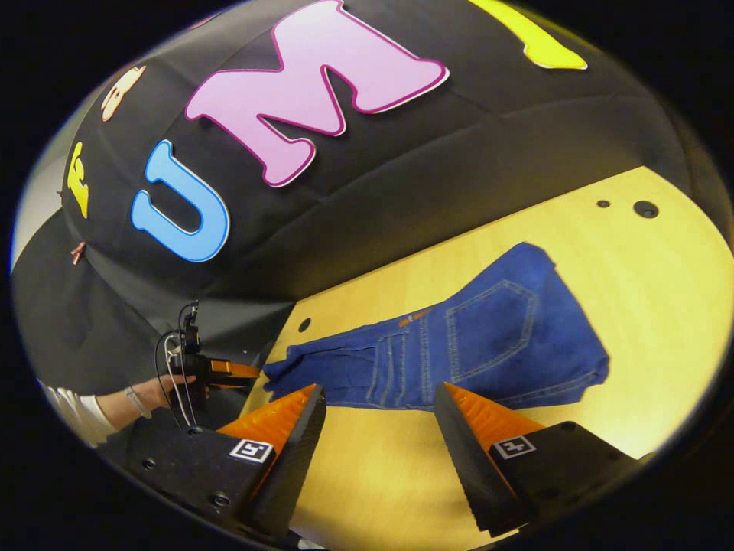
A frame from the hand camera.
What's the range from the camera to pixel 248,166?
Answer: Roughly 14.6 inches.
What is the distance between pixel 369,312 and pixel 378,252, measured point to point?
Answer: Roughly 6.3 inches.
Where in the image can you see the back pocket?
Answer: 492,325
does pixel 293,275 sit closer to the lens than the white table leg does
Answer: I can't answer that: there isn't a white table leg in the photo.
